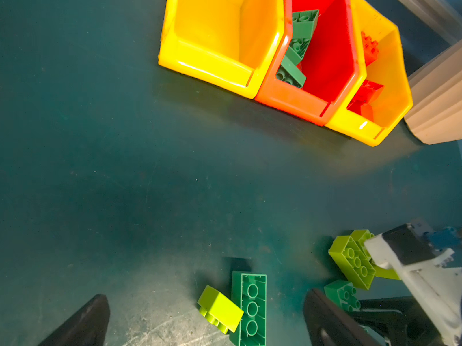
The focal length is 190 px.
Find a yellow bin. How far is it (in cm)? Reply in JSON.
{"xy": [221, 37], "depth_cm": 27.3}
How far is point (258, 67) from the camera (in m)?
0.222
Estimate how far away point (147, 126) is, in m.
0.210
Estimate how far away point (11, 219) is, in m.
0.154
